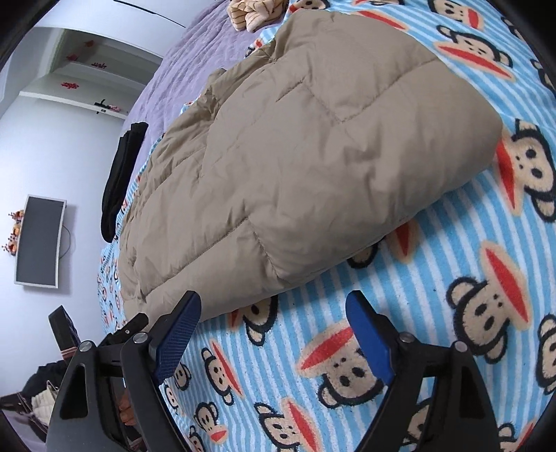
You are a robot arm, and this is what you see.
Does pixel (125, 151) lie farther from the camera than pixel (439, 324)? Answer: Yes.
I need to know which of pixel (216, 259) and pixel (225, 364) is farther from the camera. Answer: Pixel (225, 364).
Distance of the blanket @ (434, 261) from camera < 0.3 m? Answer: Yes.
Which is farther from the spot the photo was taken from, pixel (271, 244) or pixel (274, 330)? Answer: Pixel (274, 330).
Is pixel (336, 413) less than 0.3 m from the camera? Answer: Yes.
